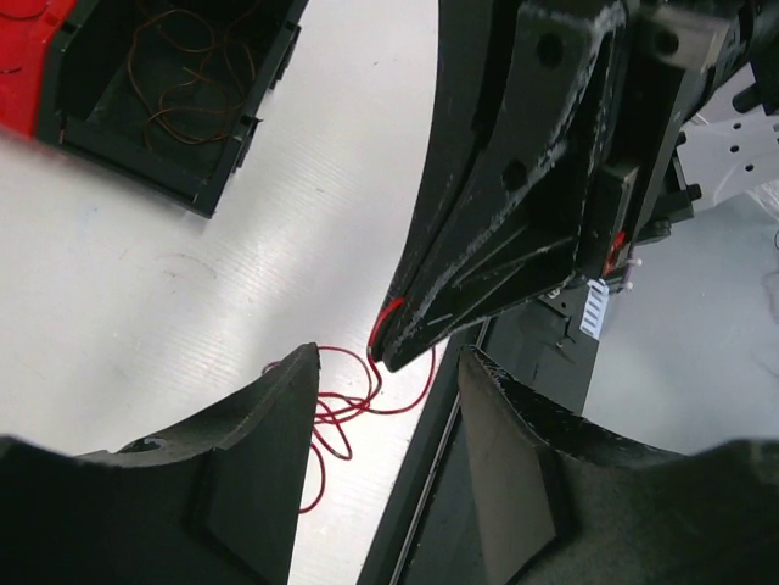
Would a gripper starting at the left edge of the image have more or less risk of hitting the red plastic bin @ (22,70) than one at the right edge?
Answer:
More
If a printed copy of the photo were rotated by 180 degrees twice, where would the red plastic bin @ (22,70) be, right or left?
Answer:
Left
